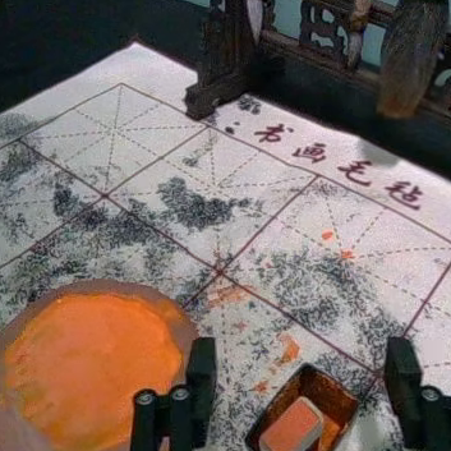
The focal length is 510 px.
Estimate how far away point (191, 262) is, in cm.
28.4
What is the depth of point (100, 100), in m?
0.402
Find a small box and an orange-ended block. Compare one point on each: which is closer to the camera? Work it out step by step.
Small box: at (316, 382), depth ≈ 19.3 cm
Orange-ended block: at (289, 432), depth ≈ 14.3 cm
Comparison: 14.3 < 19.3
Answer: orange-ended block
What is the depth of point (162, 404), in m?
0.139
